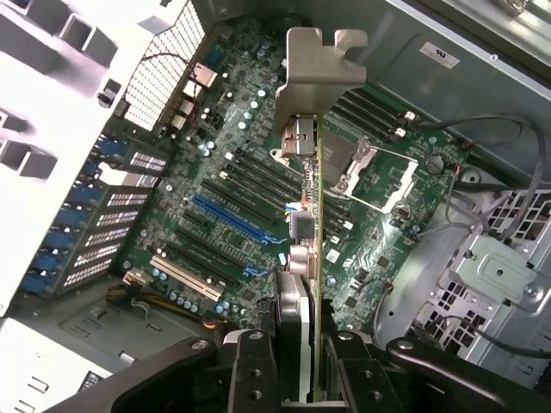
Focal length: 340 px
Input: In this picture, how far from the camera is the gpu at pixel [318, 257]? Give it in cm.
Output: 13.1
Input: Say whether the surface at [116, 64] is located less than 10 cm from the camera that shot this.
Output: No
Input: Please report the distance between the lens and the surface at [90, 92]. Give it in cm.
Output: 39.0
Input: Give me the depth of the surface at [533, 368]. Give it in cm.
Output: 31.1
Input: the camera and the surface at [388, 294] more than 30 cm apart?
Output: Yes
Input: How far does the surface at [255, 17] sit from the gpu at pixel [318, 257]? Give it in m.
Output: 0.335
